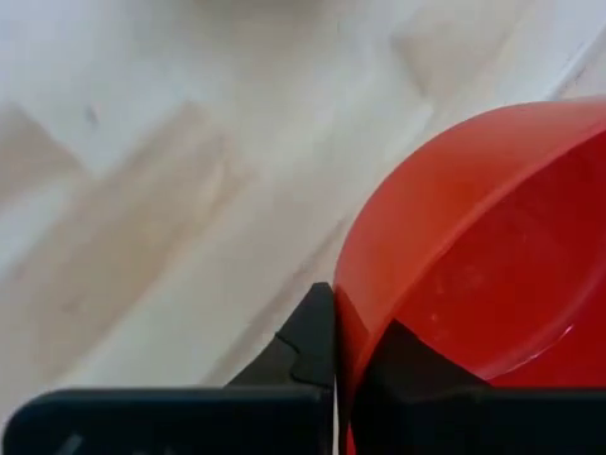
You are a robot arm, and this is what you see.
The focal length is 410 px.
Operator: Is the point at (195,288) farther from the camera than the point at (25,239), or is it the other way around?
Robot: The point at (195,288).
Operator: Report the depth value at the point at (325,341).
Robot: 2.9 inches.
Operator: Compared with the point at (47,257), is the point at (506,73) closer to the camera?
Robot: No.
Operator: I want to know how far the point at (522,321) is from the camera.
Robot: 5.7 inches.
